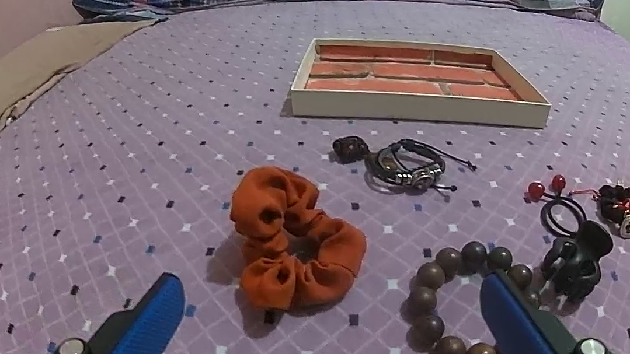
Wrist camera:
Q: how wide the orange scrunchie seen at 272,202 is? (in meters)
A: 0.071 m
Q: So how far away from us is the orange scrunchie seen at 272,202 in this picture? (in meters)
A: 0.218 m
